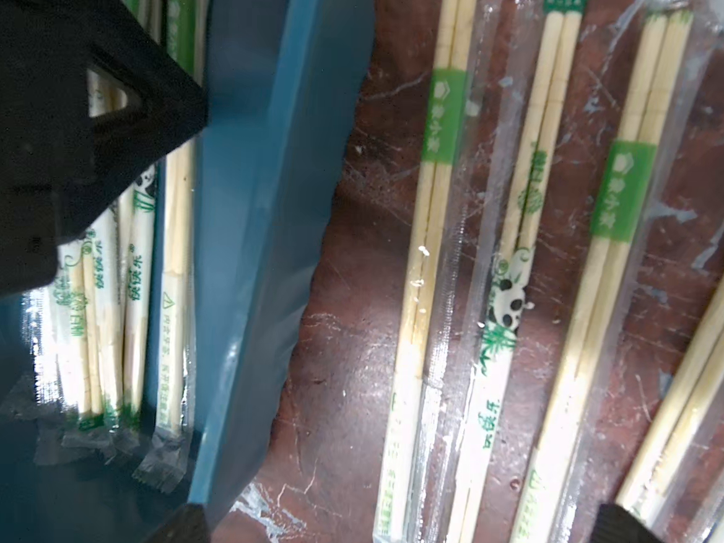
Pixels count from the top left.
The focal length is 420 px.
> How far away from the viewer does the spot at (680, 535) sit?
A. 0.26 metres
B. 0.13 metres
B
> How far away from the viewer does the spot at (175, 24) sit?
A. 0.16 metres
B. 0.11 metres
A
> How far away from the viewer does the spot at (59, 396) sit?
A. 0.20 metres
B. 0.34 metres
A
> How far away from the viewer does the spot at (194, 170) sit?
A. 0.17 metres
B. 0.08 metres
A
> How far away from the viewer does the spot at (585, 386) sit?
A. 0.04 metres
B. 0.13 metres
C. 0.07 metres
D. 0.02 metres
B
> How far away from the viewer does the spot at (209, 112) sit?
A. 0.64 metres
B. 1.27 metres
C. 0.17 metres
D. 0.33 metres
C
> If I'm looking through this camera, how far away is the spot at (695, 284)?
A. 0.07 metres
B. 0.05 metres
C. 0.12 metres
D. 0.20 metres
C
